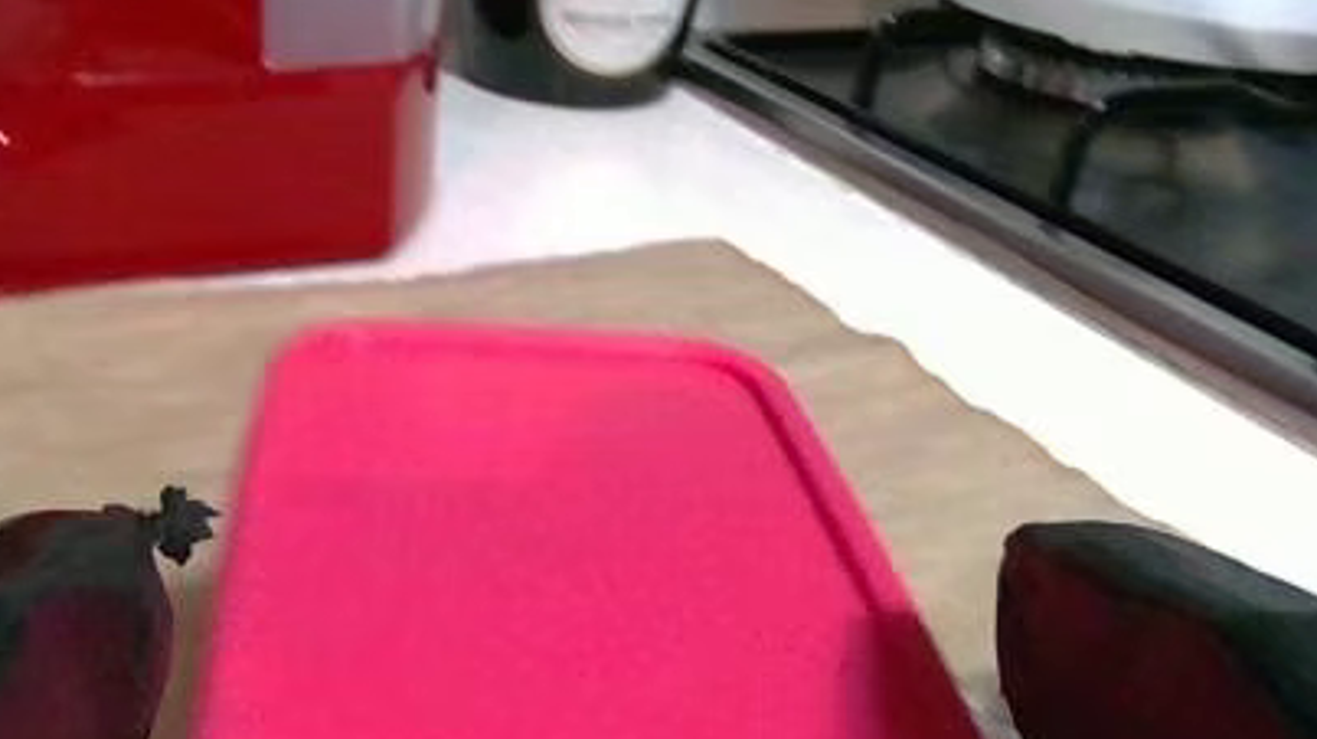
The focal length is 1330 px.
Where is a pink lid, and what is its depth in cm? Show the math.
Pixel: (560, 675)
Opposite edges: (204, 688), (952, 688)
Apparent size = 952 − 204 = 748 px
Physical size ≈ 6.1 cm
Depth = focal length × physical size ÷ apparent size = 1330 × 6.1 ÷ 748 = 10.8 cm
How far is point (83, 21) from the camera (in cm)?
27.9
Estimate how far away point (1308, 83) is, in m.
0.437
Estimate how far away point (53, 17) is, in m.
0.277
